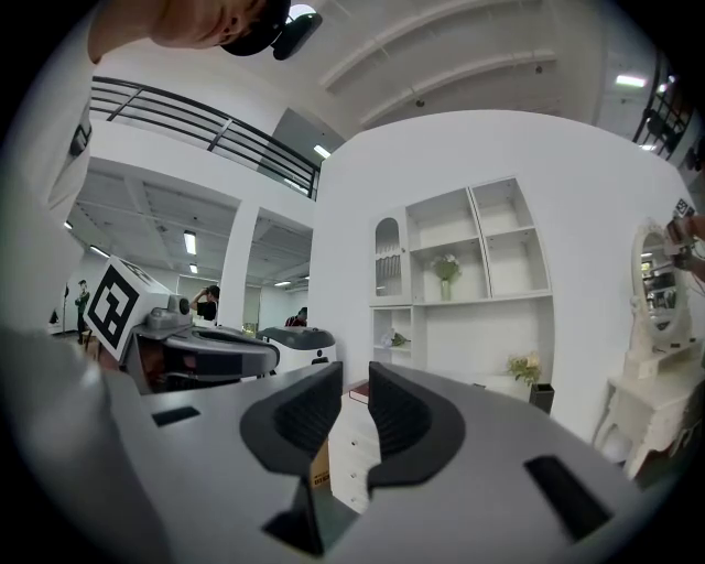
### How far away does pixel column 470, row 155 sit from the point where this was shot? Answer in m.
Estimated at 0.962 meters.

### Give me the depth of pixel column 381, row 313. Answer in m.
Looks like 1.136 meters.

### Give the depth of pixel column 303, row 186 relative to the camera. Answer in m.
It's about 2.451 meters away.

### What's the depth of pixel column 213, row 370 in this frame? Answer in m.
It's 0.104 meters away.

### Which is closest to the camera between pixel column 408, row 170 and pixel column 391, row 213?
Pretty sure it's pixel column 391, row 213.

### What is the distance between the camera and pixel column 361, row 354? Answer in m.
The depth is 1.373 meters.

### Next, the distance between pixel column 470, row 155 and pixel column 381, row 313. Answer in m.
1.418 meters

